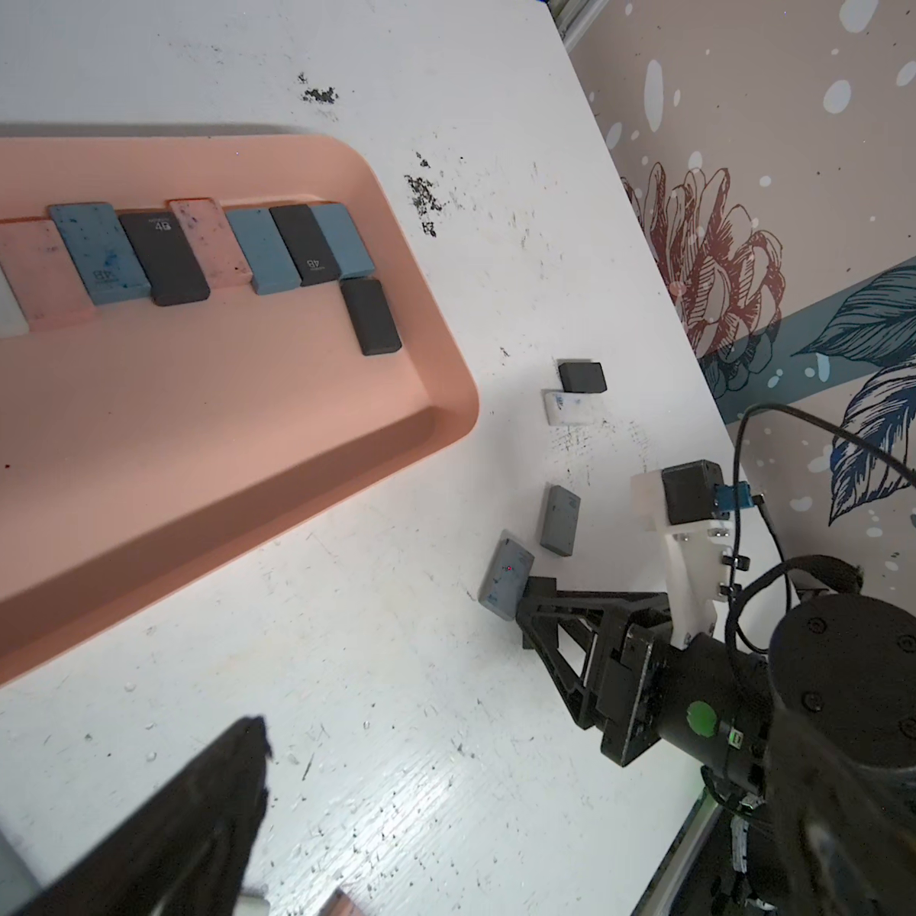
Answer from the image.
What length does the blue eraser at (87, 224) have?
I'd guess 4.8 cm.
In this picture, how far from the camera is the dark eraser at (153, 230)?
Roughly 26.0 cm from the viewpoint.
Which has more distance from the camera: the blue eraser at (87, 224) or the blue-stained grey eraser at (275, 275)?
It would be the blue-stained grey eraser.
